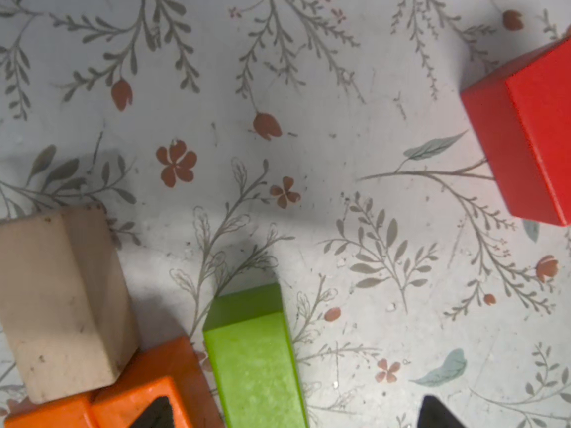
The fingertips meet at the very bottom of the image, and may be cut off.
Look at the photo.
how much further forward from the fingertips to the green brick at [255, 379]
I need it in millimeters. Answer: 22 millimeters
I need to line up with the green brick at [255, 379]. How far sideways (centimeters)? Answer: 1.4 centimeters to the left
